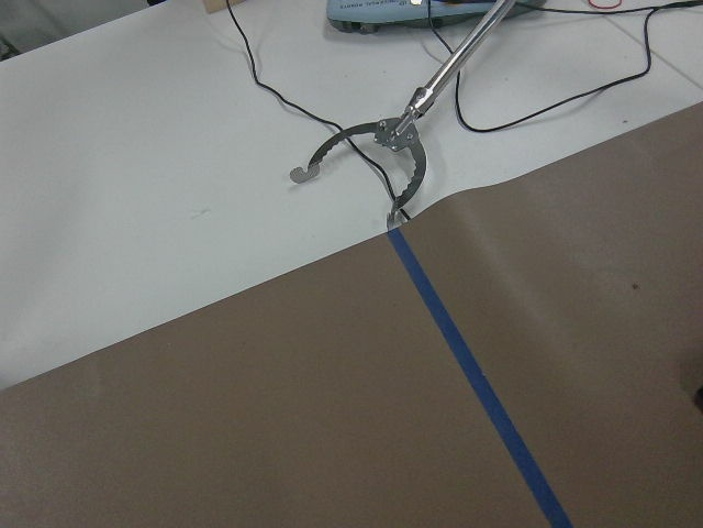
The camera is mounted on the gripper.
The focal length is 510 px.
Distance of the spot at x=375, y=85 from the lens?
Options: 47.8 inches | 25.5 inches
25.5 inches
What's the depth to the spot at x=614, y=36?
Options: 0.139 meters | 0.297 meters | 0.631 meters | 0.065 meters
0.631 meters
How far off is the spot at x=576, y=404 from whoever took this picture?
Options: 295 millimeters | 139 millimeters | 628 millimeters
295 millimeters
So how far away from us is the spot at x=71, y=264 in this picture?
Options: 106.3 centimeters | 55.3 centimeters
55.3 centimeters
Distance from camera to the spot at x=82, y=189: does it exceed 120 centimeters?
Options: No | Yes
No
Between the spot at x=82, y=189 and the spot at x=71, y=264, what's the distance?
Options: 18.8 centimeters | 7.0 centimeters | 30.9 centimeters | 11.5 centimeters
11.5 centimeters
